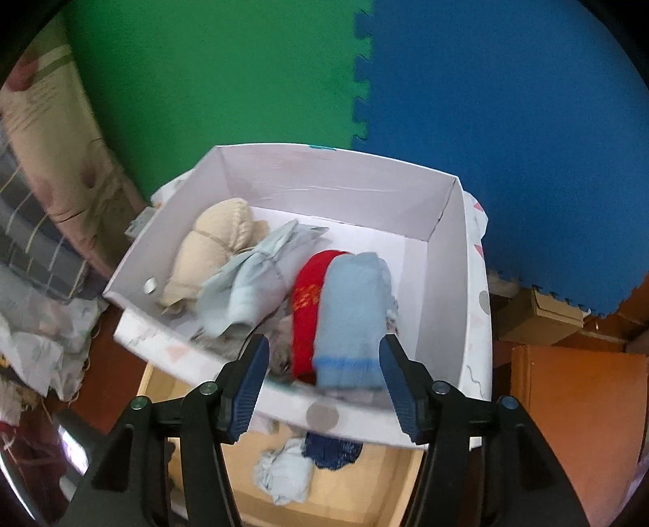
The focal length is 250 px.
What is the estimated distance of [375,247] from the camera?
30.9 centimetres

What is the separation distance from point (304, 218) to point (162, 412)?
11.84 inches

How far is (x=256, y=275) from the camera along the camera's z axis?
0.208m

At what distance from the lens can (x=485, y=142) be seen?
299 millimetres

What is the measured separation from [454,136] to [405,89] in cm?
10.9

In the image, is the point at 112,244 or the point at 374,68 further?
the point at 112,244

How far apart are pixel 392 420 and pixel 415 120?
0.404 m

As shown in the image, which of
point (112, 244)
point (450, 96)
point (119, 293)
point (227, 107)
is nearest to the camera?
point (119, 293)

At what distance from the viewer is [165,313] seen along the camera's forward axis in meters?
0.248

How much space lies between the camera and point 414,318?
26.2 cm

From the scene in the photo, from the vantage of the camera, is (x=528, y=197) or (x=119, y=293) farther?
(x=528, y=197)

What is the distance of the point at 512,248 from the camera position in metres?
0.453

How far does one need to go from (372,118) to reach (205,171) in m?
0.265

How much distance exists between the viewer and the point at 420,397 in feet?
0.232

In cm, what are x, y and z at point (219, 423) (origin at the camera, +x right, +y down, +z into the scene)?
(-3.2, 4.6, 6.2)

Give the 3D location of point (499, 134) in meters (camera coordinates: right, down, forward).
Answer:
(0.279, -0.221, 0.275)

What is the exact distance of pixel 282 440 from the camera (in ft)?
1.015

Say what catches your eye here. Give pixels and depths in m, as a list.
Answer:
- white cardboard box (446, 284): 0.207 m
